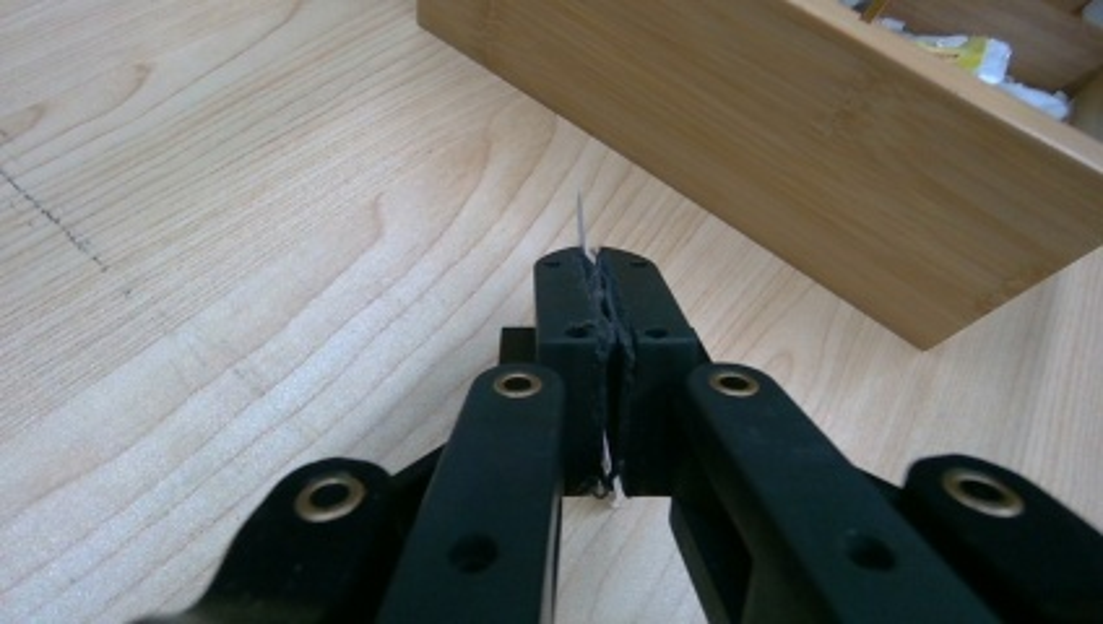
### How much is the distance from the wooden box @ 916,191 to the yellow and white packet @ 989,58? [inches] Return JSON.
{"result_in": 2.0}

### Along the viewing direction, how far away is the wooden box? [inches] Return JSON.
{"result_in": 6.2}

